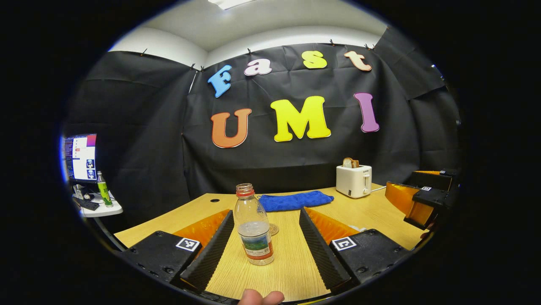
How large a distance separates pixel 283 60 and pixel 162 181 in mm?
1314

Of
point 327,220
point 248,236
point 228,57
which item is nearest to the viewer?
point 327,220

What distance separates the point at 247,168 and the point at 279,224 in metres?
0.441

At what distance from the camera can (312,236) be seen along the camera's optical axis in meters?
0.091

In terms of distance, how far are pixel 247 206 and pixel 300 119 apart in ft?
2.233

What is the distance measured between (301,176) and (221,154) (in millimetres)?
497

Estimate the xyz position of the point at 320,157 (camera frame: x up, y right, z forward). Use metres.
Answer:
(-0.020, 0.284, 0.712)

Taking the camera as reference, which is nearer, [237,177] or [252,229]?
[252,229]

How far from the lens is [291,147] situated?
741mm

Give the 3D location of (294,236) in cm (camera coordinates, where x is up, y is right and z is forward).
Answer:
(-25.8, 6.9, 30.0)

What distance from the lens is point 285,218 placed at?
42.0 centimetres

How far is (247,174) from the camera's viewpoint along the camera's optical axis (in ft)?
2.477

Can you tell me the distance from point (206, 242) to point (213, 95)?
1.095 meters

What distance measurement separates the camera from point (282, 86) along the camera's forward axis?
0.782 metres

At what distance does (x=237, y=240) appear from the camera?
292mm

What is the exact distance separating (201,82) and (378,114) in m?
1.454

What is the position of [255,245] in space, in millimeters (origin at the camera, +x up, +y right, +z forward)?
(-168, -23, 168)

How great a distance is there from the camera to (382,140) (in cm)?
62.4

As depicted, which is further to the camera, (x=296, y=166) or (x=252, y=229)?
(x=296, y=166)

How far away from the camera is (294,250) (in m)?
0.235

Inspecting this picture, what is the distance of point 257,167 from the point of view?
0.748 metres

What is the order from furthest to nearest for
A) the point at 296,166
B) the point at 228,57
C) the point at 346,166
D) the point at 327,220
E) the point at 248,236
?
the point at 228,57 > the point at 296,166 > the point at 346,166 > the point at 248,236 > the point at 327,220

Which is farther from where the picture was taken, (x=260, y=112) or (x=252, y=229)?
(x=260, y=112)
